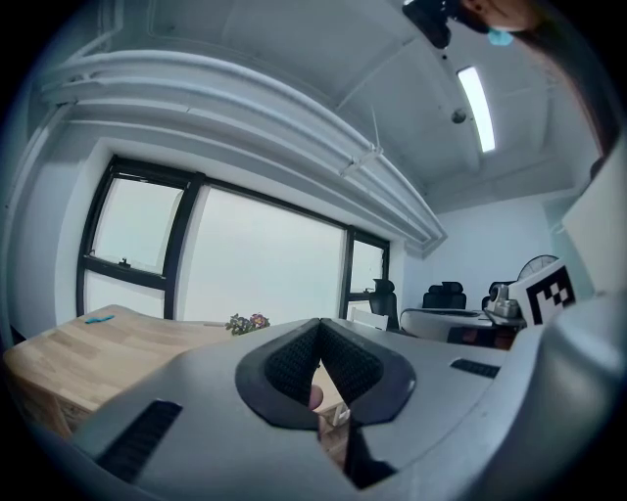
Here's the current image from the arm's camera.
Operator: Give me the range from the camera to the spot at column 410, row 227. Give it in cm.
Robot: 213.5
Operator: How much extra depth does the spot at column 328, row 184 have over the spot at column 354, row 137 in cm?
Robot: 52.8
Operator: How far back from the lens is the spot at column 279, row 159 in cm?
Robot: 106.8
